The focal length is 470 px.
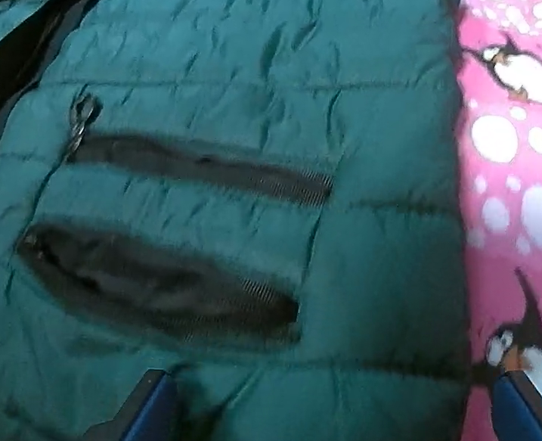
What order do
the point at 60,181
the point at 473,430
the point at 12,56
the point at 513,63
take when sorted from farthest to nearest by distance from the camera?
the point at 12,56 → the point at 513,63 → the point at 60,181 → the point at 473,430

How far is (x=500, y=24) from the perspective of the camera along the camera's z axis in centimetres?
21.9

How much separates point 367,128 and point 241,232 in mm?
55

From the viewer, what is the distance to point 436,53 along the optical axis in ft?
0.543

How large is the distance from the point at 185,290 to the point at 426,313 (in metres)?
0.070

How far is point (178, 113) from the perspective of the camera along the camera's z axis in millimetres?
175

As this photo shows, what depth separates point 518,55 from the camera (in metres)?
0.198

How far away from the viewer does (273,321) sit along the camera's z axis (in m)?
0.127

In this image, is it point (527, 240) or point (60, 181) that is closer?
point (527, 240)

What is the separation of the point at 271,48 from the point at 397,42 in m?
0.052

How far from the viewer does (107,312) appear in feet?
0.451

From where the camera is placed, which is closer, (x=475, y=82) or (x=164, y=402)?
(x=164, y=402)

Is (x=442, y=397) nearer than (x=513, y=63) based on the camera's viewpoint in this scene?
Yes

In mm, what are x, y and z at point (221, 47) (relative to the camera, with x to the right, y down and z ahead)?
(-23, -75, 192)

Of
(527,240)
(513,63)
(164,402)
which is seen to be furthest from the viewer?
(513,63)

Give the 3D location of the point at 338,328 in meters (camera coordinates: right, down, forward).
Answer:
(0.018, 0.029, 0.120)

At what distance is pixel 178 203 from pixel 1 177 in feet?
0.313

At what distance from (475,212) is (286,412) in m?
0.096

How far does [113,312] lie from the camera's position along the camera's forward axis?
137 mm

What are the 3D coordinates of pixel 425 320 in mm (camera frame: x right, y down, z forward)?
(41, 26, 117)

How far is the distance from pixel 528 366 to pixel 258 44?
0.162 m

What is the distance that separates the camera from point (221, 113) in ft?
0.559

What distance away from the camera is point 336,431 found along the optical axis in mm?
105
